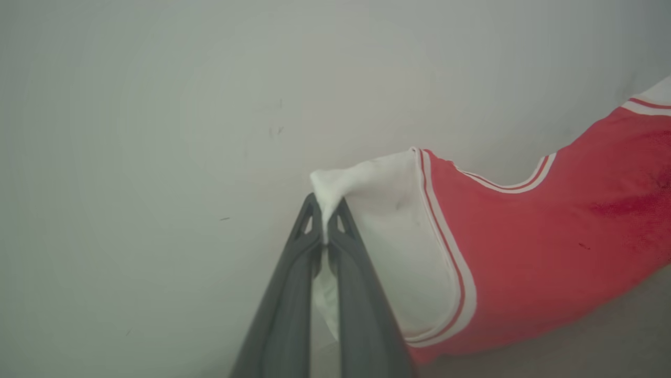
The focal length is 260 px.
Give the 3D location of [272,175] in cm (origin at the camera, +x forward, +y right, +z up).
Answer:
(34.7, -8.3, 0.7)

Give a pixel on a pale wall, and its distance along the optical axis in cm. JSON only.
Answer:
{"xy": [158, 131], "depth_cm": 30.3}

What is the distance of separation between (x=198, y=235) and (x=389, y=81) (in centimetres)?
33.3

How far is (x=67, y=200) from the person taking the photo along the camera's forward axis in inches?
12.05

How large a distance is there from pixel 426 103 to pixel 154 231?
16.22 inches

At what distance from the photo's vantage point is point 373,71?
33.1 centimetres

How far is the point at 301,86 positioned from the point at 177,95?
0.476 ft

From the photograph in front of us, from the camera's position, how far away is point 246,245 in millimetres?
371

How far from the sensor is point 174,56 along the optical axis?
0.284 m

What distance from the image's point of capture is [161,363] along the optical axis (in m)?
0.405

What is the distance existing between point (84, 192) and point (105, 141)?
0.074 metres

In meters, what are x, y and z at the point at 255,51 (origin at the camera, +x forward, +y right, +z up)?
(0.298, -0.092, 0.151)

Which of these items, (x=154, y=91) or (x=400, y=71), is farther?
(x=400, y=71)

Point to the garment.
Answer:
(550, 235)

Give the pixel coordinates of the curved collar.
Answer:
[511,185]

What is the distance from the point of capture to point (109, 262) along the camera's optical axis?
0.340 m

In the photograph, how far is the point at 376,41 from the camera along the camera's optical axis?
321 millimetres

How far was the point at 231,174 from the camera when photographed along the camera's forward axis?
0.336 m

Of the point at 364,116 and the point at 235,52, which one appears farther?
the point at 364,116
